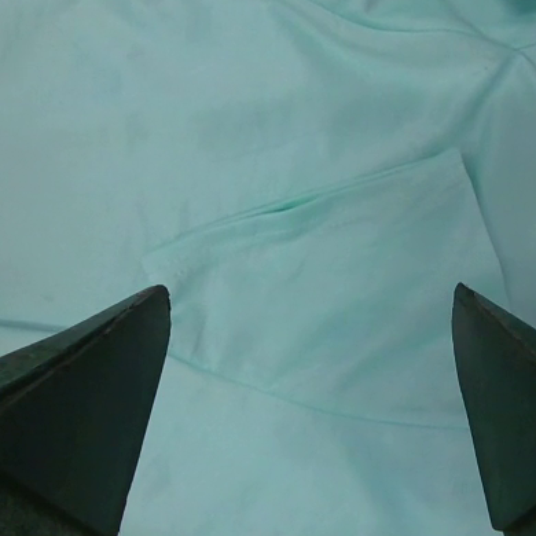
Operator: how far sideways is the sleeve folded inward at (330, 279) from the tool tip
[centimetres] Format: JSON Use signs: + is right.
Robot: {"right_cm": 0.6}
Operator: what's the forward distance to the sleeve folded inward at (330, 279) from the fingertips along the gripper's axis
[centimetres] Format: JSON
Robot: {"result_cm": 7.2}
